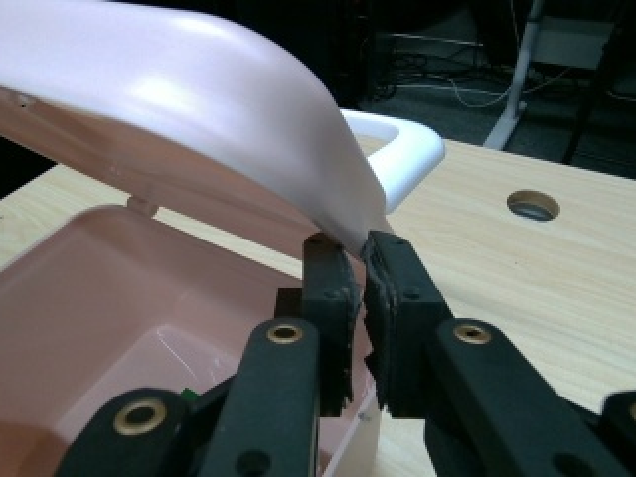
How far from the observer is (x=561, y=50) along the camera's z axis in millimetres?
1454

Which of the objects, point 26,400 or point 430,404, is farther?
point 26,400

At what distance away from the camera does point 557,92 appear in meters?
1.83

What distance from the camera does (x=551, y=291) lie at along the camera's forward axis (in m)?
0.36

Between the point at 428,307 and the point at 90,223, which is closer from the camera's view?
the point at 428,307

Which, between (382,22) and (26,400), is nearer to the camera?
(26,400)

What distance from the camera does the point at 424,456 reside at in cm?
27.3

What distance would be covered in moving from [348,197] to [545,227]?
376mm

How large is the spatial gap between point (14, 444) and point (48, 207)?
0.29 m

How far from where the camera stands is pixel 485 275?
1.228ft

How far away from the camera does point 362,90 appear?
187.1cm

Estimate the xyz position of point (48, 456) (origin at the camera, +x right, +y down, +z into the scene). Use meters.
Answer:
(-0.181, 0.146, 0.287)

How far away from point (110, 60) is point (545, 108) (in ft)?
6.61

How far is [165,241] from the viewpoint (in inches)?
10.42

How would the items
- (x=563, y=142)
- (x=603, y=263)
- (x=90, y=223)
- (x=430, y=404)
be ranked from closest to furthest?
(x=430, y=404) < (x=90, y=223) < (x=603, y=263) < (x=563, y=142)

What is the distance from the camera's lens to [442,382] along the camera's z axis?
0.06m

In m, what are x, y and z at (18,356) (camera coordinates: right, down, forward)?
(-0.185, 0.073, 0.264)

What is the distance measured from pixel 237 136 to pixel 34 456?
0.32m

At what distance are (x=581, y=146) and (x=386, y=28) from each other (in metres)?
1.03

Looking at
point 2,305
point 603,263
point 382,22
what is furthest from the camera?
point 382,22

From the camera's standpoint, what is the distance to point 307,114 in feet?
0.27

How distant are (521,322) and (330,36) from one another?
1.41 meters

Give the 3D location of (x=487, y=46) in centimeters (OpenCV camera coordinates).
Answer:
(77.9, -87.9, 197.3)
